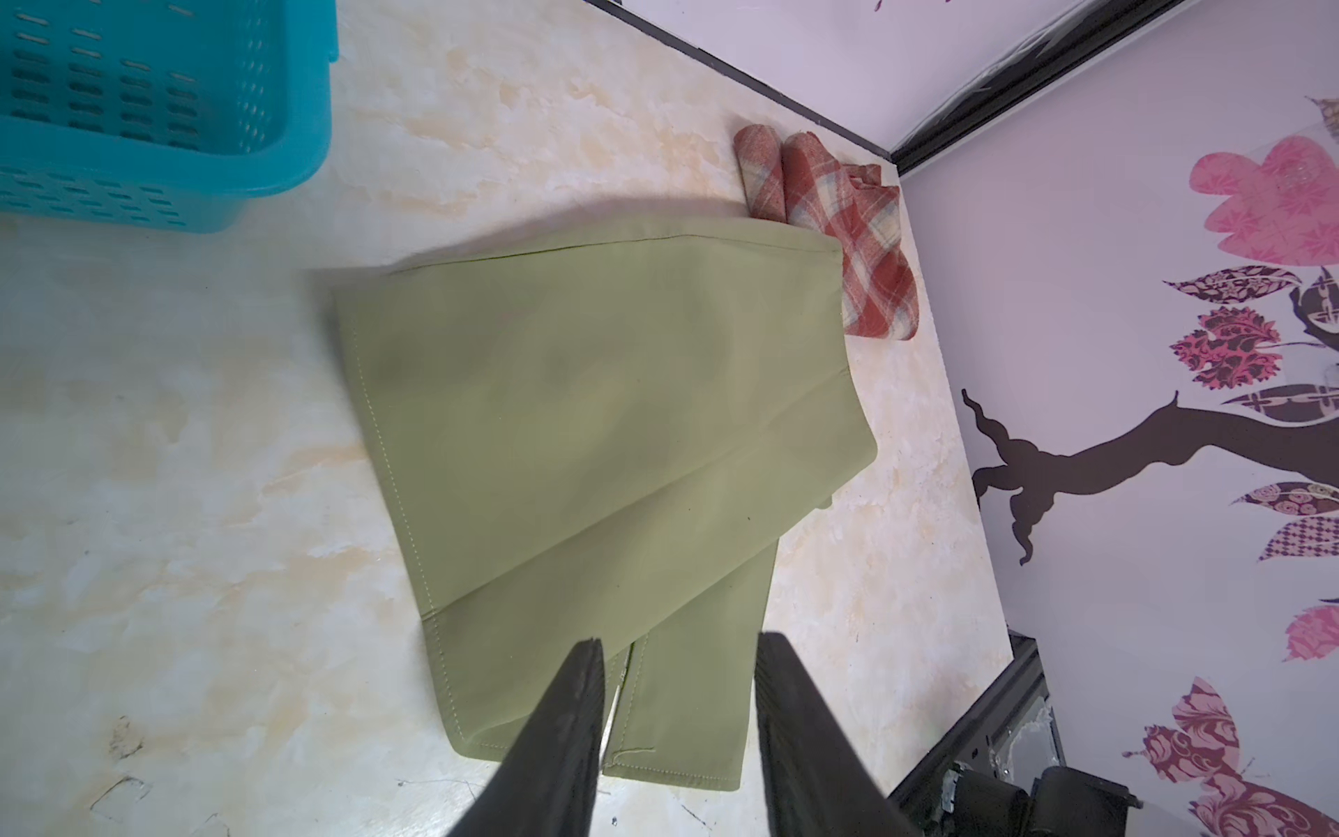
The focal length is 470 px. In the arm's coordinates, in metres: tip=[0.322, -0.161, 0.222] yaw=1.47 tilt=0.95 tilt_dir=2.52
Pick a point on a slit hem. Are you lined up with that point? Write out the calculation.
Slit hem: at (653, 724)
Going straight down, the gripper lands at: (453, 604)
Error right in the picture ≈ 0.131 m
Error up in the picture ≈ -0.074 m
Picture right, in the arm's axes = (cos(yaw), sin(yaw)) = (cos(1.47), sin(1.47)) = (0.101, 0.995)
Picture up, in the arm's axes = (-sin(yaw), cos(yaw)) = (-0.995, 0.101)
Move = error right × picture right + error up × picture up = 0.131 × (0.101, 0.995) + (-0.074) × (-0.995, 0.101) = (0.087, 0.123) m
New position = tip + move = (0.322, -0.161) + (0.087, 0.123) = (0.409, -0.038) m
Distance to move = √(0.087² + 0.123²) = 0.151 m
Lined up (within 0.02 m)? 0.151 ≥ 0.02, so no
